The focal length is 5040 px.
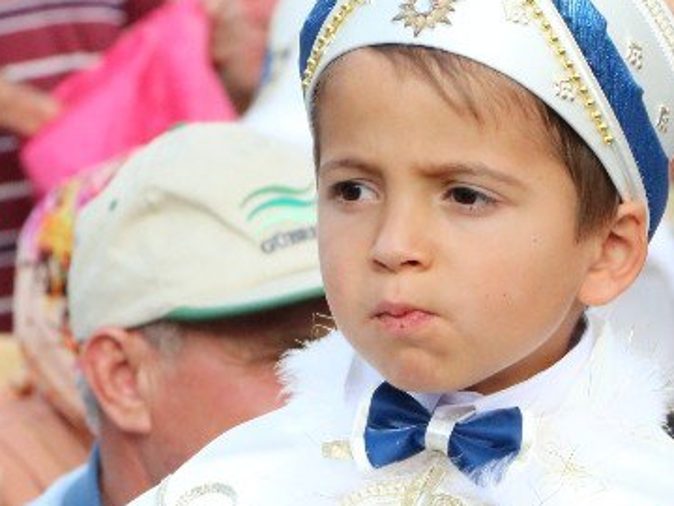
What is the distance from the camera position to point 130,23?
11.0 metres

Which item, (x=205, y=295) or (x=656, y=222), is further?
(x=205, y=295)

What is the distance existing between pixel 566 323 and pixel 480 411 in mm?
209

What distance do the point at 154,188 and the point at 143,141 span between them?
321cm

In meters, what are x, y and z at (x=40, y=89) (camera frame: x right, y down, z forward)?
(-0.62, -0.34, 10.52)

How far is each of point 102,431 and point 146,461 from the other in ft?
0.51

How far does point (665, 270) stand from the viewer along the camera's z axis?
8.27 meters

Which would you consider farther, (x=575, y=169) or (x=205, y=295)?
(x=205, y=295)

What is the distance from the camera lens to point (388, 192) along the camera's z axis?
4.43m

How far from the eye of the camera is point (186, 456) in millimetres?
6351

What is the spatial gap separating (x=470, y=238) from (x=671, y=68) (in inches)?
14.8

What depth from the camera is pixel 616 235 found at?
4701mm

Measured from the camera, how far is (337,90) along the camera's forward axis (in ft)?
14.9

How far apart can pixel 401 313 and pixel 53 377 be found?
3144mm

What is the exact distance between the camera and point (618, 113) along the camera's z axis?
4.56 metres

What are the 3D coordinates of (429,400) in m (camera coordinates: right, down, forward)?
(0.09, 0.14, 4.70)

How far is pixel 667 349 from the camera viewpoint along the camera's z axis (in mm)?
7991

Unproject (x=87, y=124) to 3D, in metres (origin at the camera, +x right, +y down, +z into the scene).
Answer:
(-0.47, -0.24, 9.59)

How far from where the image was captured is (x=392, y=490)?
465 centimetres

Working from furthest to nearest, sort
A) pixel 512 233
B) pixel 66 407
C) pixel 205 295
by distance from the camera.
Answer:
pixel 66 407
pixel 205 295
pixel 512 233

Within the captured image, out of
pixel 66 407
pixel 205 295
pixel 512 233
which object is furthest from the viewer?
pixel 66 407

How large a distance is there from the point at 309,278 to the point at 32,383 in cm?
174

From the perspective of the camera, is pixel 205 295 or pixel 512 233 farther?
pixel 205 295
